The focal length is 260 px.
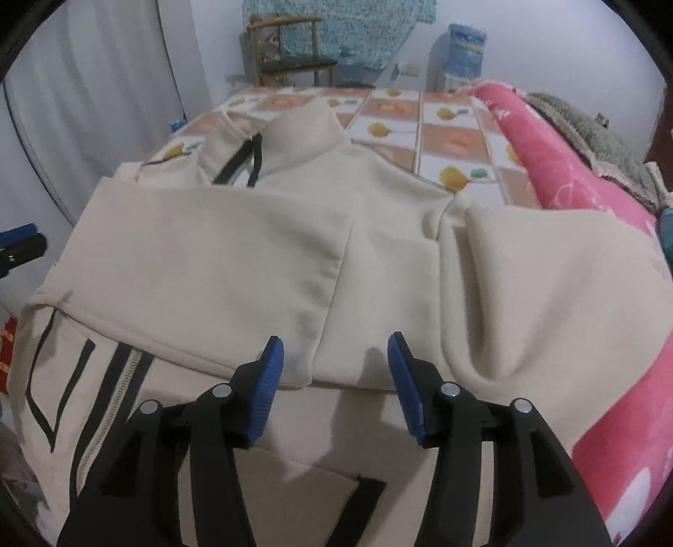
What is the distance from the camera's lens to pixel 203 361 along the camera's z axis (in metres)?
0.133

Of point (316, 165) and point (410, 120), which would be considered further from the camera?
point (410, 120)

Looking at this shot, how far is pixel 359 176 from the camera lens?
0.740 feet

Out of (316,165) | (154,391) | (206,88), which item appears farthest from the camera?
(206,88)

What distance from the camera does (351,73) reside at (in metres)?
1.365

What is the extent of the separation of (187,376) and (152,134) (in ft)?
5.233

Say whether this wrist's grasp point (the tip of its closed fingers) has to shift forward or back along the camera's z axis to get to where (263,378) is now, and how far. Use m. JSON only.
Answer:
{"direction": "back", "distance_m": 0.042}

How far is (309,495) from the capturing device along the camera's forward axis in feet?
0.320

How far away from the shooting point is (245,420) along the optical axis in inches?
2.61

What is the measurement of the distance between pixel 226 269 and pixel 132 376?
0.111 meters

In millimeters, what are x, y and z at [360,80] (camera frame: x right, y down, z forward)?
(183, -1379, 1414)

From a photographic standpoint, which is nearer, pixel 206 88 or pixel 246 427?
pixel 246 427

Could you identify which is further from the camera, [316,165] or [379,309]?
[316,165]

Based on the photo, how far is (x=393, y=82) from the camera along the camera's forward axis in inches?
56.21

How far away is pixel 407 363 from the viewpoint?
0.304 feet

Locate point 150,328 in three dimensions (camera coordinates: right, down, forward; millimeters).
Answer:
(-129, 35, 147)

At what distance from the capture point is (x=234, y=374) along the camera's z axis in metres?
0.088

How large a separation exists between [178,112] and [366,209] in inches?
73.06

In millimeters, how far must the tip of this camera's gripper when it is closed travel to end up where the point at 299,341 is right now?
25

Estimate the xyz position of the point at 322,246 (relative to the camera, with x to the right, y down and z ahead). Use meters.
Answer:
(-0.008, -0.021, 0.170)

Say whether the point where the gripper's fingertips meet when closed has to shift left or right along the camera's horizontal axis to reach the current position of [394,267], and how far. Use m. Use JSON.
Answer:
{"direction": "right", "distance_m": 0.037}

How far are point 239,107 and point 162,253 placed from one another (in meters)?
0.369

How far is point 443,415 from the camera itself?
6.8 cm

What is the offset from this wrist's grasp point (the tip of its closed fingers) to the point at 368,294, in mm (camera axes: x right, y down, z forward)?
(19, -27, 18)

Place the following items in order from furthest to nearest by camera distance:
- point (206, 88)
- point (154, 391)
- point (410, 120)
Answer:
1. point (206, 88)
2. point (410, 120)
3. point (154, 391)

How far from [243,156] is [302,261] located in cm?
15.5

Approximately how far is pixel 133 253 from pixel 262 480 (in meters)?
0.216
